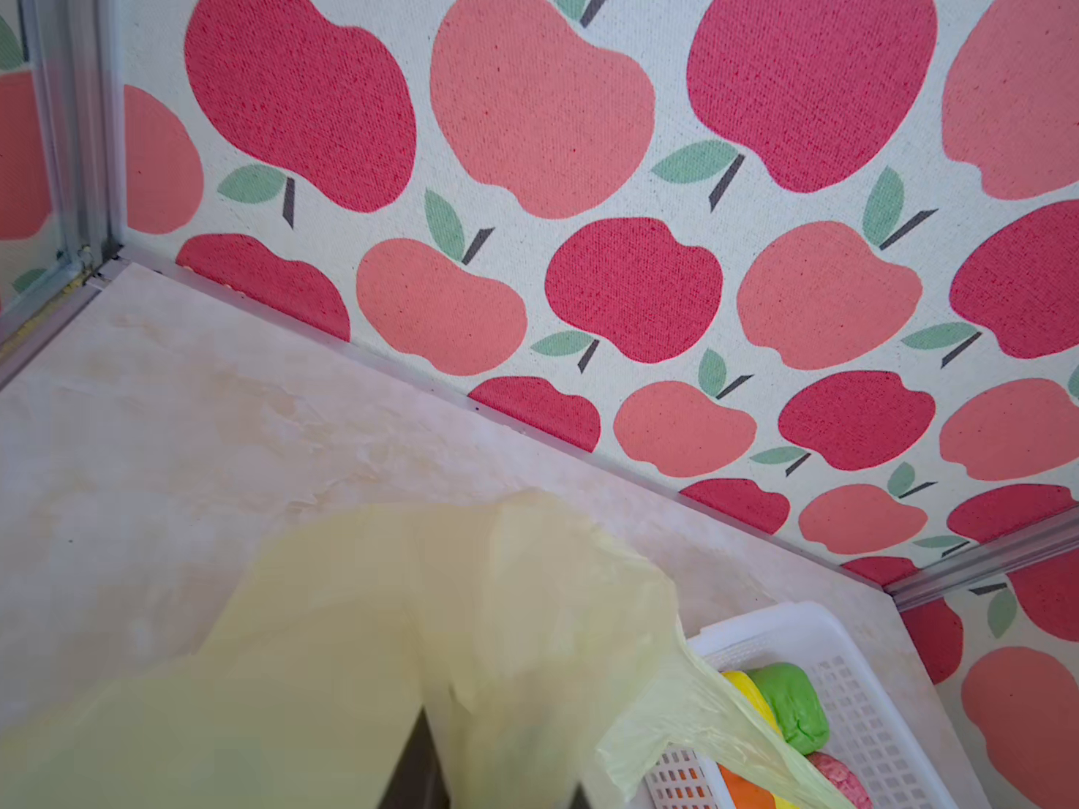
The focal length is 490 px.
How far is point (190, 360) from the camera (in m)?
0.435
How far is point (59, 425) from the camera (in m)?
0.356
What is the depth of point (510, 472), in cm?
54.2
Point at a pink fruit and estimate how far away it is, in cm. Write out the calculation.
Location: (541, 104)
Opposite edges: (435, 38), (632, 174)
Span in pixels = √((632 - 435)² + (174 - 38)²) = 239 px
Real span ≈ 18.7 cm
Depth = focal length × real span / span in pixels = 490 × 18.7 / 239 = 38.3 cm
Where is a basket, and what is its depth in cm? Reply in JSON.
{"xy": [790, 632], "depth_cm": 47.4}
